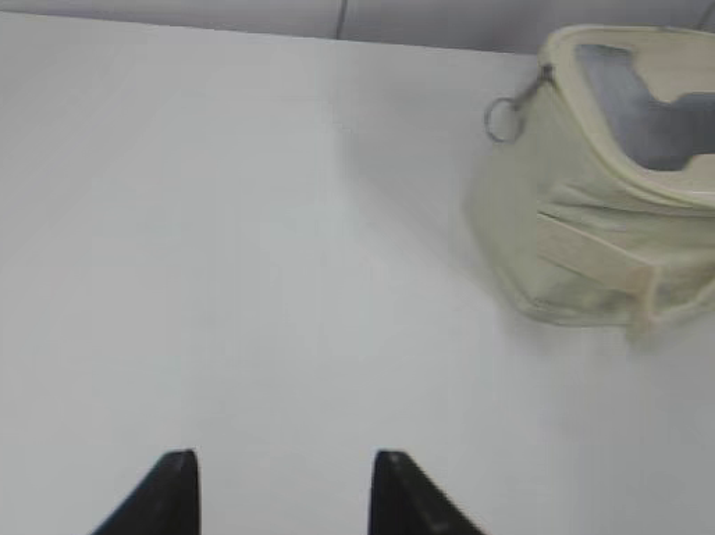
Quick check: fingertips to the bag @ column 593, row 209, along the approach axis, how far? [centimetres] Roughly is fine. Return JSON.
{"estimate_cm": 27}
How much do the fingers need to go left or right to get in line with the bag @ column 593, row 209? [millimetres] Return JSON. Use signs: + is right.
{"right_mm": 170}
